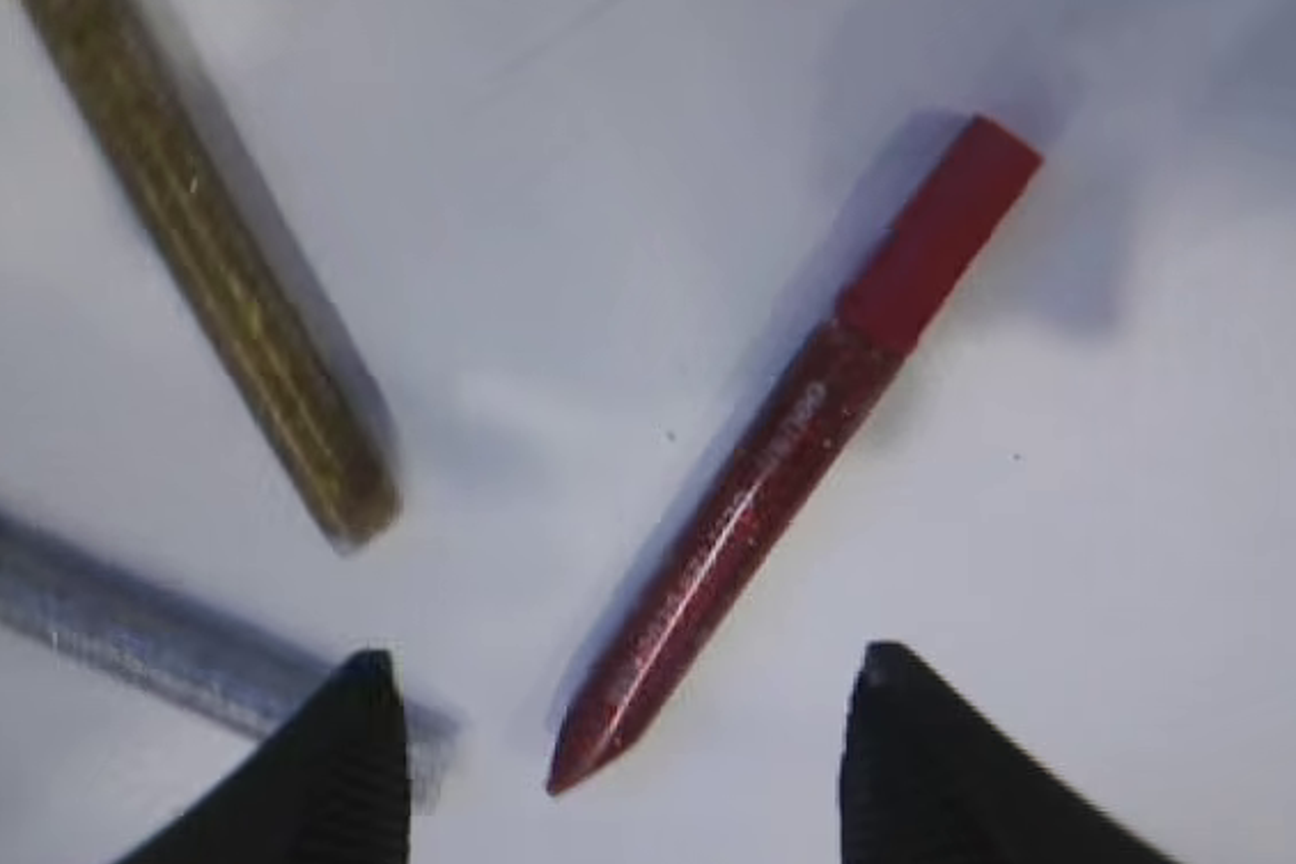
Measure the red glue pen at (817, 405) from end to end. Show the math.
Physical size ≈ 13.1 cm
Edges: (549, 789), (1008, 133)
Size in the image = √((1008 − 549)² + (789 − 133)²) = 801 px
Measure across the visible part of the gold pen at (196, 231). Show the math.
Physical size ≈ 1.4 cm
Edges: (162, 250), (238, 209)
Size in the image = √((238 − 162)² + (250 − 209)²) = 86 px
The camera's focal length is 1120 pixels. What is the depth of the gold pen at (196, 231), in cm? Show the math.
Depth = focal length × physical size / size in the image = 1120 × 1.4 / 86 = 18.2 cm
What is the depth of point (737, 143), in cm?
16.7
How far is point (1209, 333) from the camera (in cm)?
16.2
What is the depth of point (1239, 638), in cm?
17.7
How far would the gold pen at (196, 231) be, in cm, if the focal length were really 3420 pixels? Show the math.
Depth = focal length × physical size / size in the image = 3420 × 1.4 / 86 = 55.7 cm
